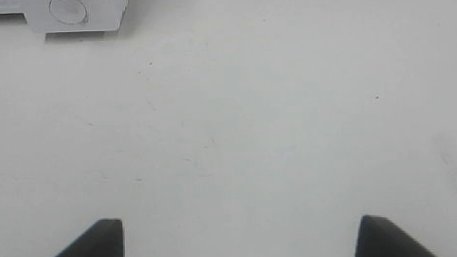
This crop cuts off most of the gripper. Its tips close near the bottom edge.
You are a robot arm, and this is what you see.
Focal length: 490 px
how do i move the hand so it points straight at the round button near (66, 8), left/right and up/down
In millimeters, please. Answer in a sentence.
Move the gripper 163 mm left and 8 mm up.
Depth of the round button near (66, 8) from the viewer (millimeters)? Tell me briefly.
Roughly 490 mm.
